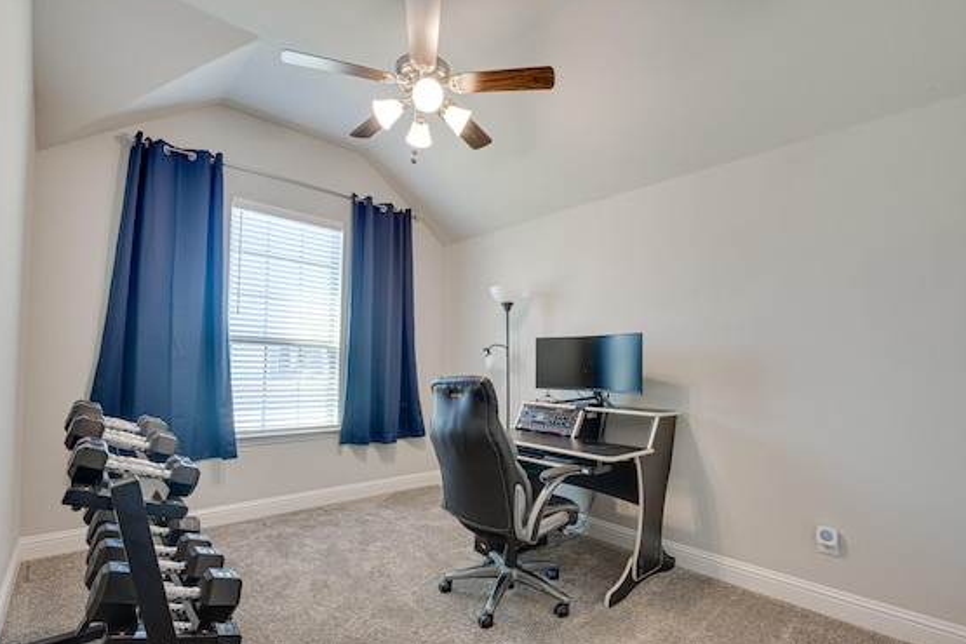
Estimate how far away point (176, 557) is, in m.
1.28
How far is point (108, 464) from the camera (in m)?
1.34
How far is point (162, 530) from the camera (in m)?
1.51
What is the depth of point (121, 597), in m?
1.12
